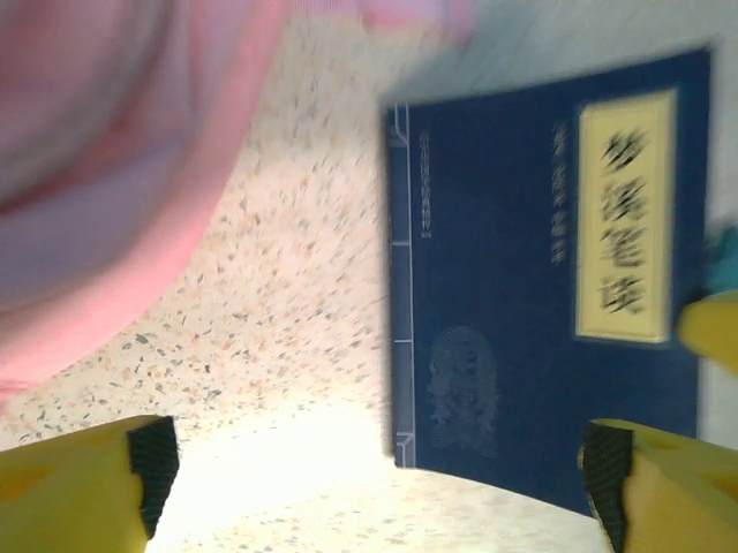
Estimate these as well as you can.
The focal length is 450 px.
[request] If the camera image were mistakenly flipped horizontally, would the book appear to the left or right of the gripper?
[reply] left
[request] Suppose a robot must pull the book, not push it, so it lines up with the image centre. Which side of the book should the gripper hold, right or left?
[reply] left
